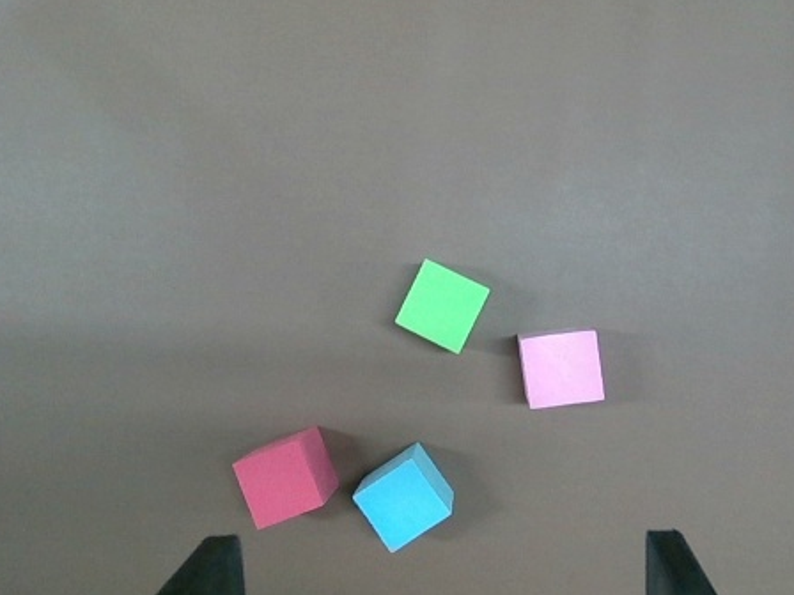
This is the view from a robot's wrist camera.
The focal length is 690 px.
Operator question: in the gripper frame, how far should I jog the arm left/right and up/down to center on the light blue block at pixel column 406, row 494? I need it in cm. left by 5.5 cm; down by 15.3 cm
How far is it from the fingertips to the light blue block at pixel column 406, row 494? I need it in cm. approx. 42.0 cm
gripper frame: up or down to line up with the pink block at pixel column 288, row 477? down
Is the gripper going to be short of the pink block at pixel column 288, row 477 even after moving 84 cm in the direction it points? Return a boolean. false
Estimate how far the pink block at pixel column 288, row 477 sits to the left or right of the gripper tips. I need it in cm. left by 15.4 cm
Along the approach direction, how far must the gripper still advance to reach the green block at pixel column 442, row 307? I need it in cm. approx. 40.5 cm
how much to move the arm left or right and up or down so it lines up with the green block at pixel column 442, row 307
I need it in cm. left by 2.6 cm; up by 0.1 cm
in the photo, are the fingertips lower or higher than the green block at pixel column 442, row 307 lower
